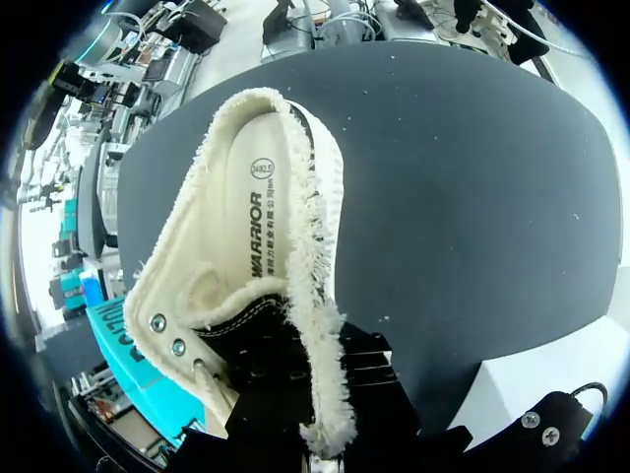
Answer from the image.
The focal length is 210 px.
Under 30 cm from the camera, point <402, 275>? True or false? true
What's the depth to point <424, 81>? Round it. 15 cm
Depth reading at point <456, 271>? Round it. 17 cm
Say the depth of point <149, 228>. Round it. 30 cm
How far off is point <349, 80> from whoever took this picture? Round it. 17 cm
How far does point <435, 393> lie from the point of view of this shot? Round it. 18 cm
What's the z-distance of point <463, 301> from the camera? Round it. 17 cm
